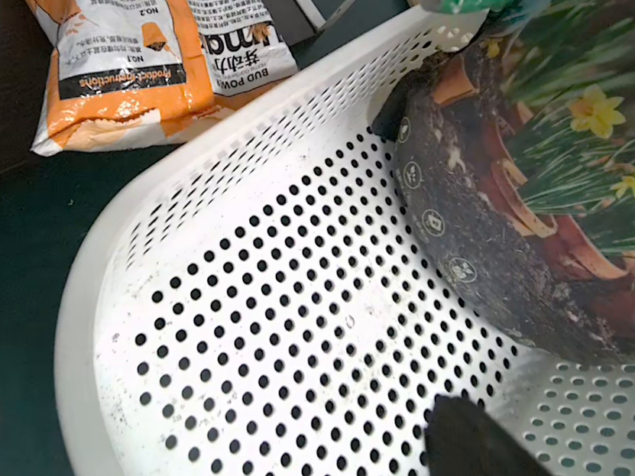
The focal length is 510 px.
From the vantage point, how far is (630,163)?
261mm

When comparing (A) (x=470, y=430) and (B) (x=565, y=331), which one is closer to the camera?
(A) (x=470, y=430)

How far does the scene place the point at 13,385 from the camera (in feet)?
0.71

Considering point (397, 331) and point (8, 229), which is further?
point (397, 331)

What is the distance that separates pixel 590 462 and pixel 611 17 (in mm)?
209

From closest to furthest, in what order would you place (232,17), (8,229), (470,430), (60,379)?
1. (470,430)
2. (60,379)
3. (8,229)
4. (232,17)

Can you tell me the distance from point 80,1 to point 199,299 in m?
0.15

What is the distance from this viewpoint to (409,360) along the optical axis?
1.088ft

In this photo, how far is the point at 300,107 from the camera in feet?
0.81

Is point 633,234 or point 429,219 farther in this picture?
point 429,219

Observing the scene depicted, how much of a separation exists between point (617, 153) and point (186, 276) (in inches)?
8.26

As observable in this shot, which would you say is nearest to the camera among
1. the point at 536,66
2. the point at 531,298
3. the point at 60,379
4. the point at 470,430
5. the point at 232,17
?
the point at 470,430

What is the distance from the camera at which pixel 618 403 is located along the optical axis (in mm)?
347

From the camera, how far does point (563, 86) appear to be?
0.27 metres

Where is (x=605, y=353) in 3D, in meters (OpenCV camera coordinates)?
(0.147, 0.052, 0.327)

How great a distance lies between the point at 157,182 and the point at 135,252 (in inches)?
2.15

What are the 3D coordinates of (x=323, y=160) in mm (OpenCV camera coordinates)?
(2, -49, 338)

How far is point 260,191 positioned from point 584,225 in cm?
16.3

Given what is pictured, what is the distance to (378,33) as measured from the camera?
273 millimetres

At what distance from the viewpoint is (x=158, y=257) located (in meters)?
0.26

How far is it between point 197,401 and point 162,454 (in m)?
0.03

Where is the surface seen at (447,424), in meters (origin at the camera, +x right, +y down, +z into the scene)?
(0.021, 0.029, 0.102)

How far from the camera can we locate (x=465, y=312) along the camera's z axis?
367 mm
